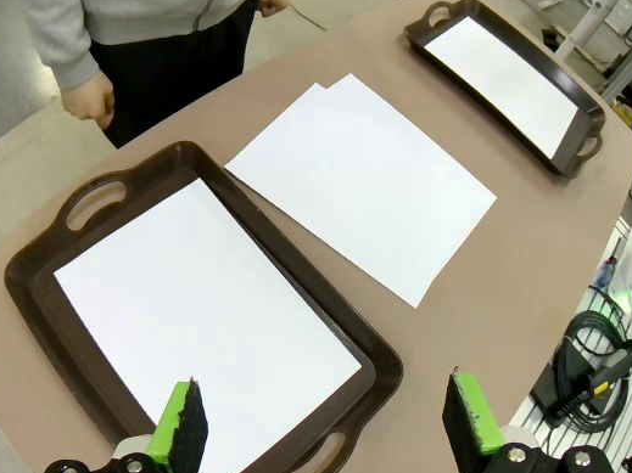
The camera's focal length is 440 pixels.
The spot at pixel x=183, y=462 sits 4.2 inches from the camera.
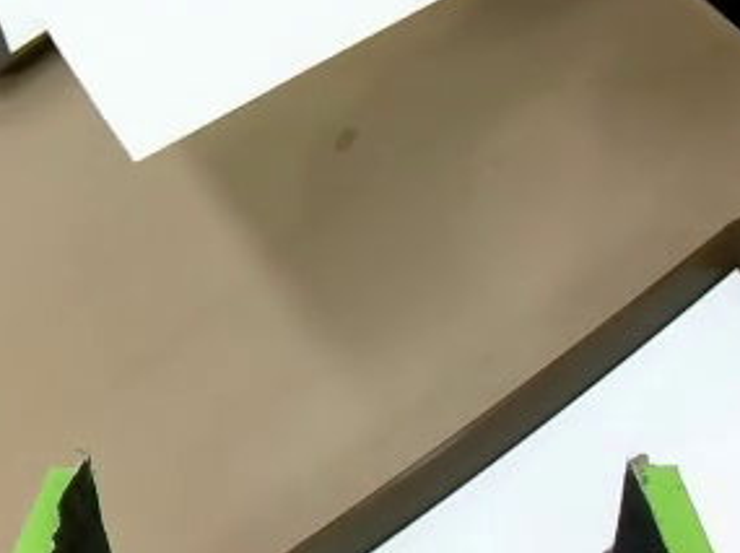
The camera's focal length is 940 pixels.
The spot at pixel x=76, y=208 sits 24.5 inches from the camera.
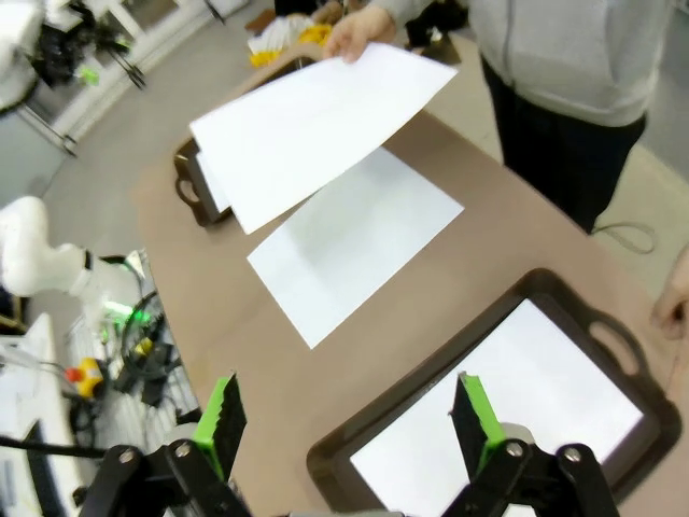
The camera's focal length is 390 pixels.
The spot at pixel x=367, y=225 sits 22.8 inches from the camera.
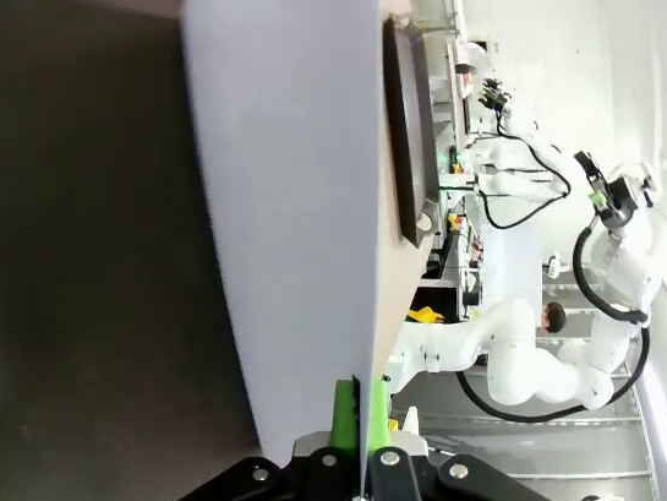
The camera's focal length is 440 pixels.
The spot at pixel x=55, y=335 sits 6.0 inches from the camera.
